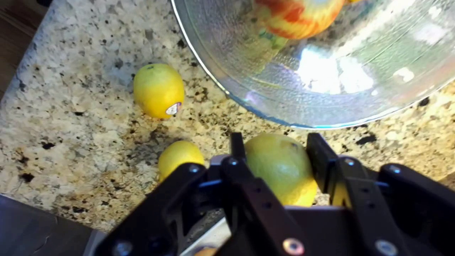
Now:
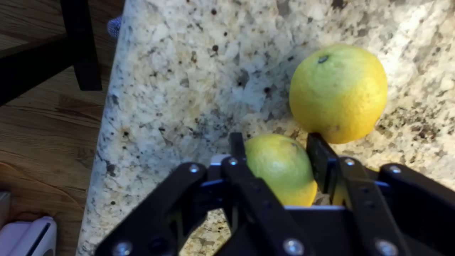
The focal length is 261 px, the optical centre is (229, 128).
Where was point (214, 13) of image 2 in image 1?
[106, 22]
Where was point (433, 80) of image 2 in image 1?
[234, 105]
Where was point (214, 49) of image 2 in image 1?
[104, 41]
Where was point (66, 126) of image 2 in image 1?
[12, 30]
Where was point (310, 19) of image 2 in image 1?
[163, 46]
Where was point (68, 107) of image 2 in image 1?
[19, 13]
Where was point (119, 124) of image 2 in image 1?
[33, 62]
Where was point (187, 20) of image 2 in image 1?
[89, 20]
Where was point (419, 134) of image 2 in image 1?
[224, 133]
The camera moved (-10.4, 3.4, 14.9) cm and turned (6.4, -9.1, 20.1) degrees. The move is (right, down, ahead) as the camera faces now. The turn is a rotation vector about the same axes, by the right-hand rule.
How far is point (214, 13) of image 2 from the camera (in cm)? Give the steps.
In image 1: (106, 22)
Lens distortion: small
With the camera's turn undone = (106, 22) rotated by (-6.4, 9.1, -20.1) degrees = (135, 97)
Parallax in y = 97 - 13 = 84 px
Pixels from centre = 97 - 128 = -31 px
Depth = (focal length * move down - pixels from centre * move ahead) / parallax = (261 * 3.4 - (-31) * 14.9) / 84 = (887.4 - (-461.9)) / 84 = 1349.3 / 84 = 16.1 cm
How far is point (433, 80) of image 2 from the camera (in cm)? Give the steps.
In image 1: (234, 105)
Lens distortion: small
With the camera's turn undone = (234, 105) rotated by (-6.4, 9.1, -20.1) degrees = (272, 126)
Parallax in x = 272 - 433 = -161 px
Pixels from centre = 272 - 229 = 43 px
Depth = (focal length * move right - pixels from centre * move ahead) / parallax = (261 * (-10.4) - 43 * 14.9) / (-161) = (-2714.4 - 640.7) / (-161) = -3355.1 / (-161) = 20.8 cm
